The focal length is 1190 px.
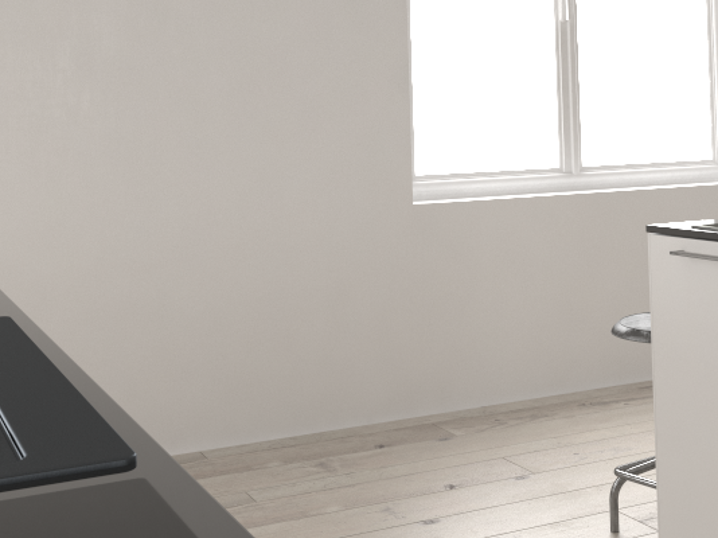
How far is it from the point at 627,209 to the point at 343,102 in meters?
1.39

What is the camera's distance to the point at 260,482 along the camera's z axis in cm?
403

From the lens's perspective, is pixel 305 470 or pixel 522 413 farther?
pixel 522 413

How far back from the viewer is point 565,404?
191 inches

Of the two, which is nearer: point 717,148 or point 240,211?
point 240,211

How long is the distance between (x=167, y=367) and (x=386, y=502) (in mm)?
1063

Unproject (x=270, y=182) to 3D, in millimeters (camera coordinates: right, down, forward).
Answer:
(-327, -324, 4472)

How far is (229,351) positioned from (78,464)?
139 inches

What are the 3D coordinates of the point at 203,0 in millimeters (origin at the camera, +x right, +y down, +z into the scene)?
(-569, -973, 4304)

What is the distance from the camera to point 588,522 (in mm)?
3466

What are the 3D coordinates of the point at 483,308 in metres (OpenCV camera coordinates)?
(0.50, 0.16, 4.87)

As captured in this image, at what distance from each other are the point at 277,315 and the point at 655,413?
1982 millimetres

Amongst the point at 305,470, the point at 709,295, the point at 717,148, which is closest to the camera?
the point at 709,295

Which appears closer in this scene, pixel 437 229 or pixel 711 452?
pixel 711 452

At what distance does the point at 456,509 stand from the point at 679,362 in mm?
1134

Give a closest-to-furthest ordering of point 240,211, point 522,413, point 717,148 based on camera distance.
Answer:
point 240,211, point 522,413, point 717,148

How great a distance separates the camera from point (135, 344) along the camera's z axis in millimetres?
4349

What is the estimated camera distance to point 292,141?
4.49 metres

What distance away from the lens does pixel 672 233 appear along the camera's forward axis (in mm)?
2698

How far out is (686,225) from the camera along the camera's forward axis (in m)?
2.75

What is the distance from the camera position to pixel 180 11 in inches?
168

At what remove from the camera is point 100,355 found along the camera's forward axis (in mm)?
4306

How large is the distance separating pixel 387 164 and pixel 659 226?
2014mm
